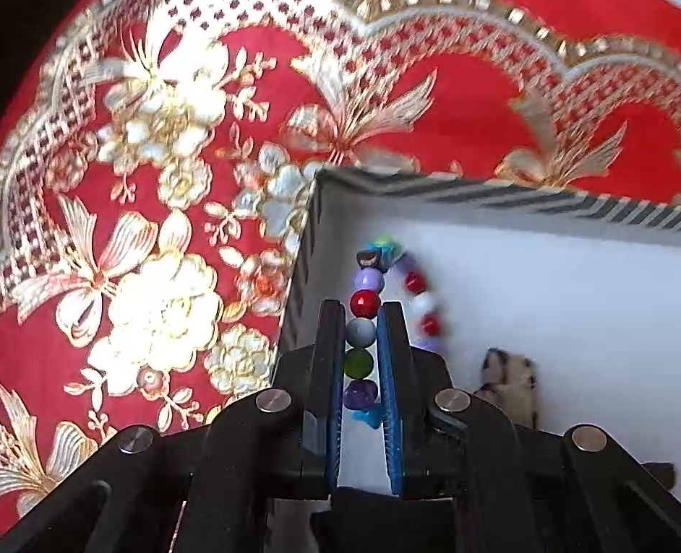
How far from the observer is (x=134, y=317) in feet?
0.594

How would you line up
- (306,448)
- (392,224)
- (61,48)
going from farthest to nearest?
(61,48)
(392,224)
(306,448)

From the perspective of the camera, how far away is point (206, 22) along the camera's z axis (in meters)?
0.207

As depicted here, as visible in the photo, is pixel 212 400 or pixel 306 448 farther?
pixel 212 400

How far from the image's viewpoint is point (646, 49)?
18.4cm

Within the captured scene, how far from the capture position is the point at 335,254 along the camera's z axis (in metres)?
0.178

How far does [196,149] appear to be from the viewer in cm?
20.5

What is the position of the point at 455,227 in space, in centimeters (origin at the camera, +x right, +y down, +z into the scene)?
(4.9, -2.1, 18.7)

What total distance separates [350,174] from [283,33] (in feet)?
0.331

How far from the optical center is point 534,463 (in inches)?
2.81

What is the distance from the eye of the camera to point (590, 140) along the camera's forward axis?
7.72 inches

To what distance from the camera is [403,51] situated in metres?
0.197

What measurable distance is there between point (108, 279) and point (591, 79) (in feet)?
0.849

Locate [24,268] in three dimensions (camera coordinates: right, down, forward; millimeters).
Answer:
(-160, 2, 186)

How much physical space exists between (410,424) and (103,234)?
0.173 meters

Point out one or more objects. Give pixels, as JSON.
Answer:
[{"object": "multicoloured bead bracelet", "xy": [363, 335]}]

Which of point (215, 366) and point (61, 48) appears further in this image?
point (61, 48)

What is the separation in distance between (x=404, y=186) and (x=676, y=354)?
159 millimetres
